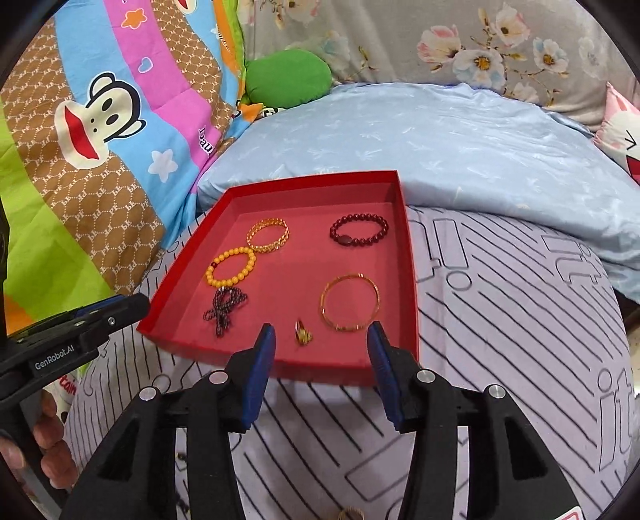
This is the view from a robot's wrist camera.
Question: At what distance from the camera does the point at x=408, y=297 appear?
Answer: 18.8cm

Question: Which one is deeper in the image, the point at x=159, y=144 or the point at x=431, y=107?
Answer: The point at x=431, y=107

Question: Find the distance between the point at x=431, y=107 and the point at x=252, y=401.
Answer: 74.7cm

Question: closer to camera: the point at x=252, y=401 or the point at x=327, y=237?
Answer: The point at x=252, y=401

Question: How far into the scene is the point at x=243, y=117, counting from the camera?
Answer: 61.5cm

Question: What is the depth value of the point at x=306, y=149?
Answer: 40.0cm

